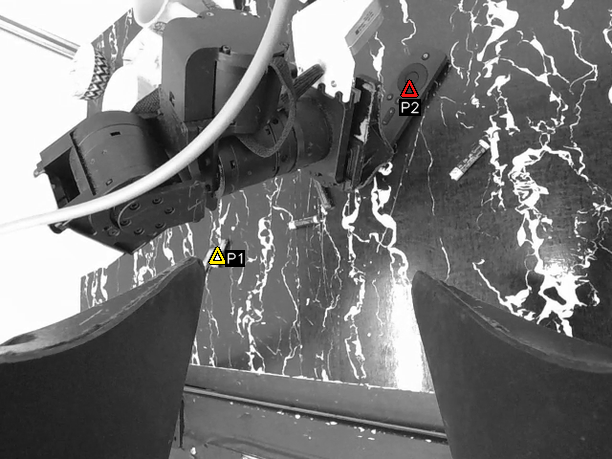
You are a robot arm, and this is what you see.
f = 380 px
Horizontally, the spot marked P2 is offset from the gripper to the right.
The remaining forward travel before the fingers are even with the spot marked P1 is 24.2 cm.
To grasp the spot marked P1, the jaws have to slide left.
